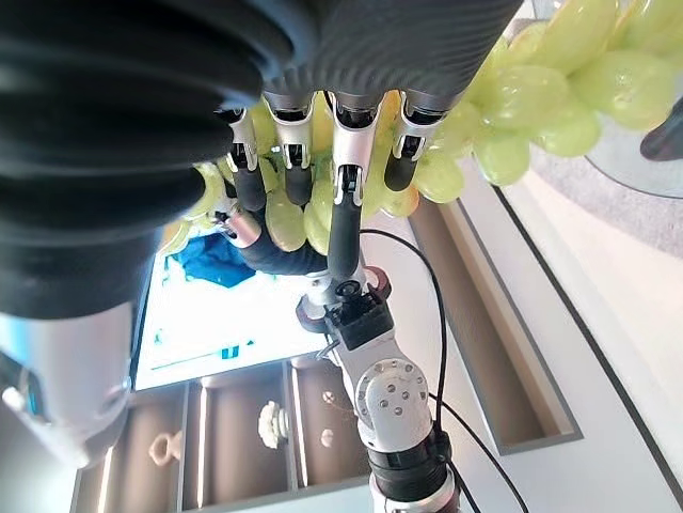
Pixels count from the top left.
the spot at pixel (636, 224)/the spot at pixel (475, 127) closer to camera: the spot at pixel (475, 127)
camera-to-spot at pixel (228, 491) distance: 122.8 cm
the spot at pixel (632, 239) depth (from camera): 104.4 cm
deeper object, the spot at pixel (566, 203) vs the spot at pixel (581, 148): the spot at pixel (566, 203)
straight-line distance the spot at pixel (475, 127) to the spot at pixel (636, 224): 122.1 cm
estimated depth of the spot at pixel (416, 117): 10.3 cm
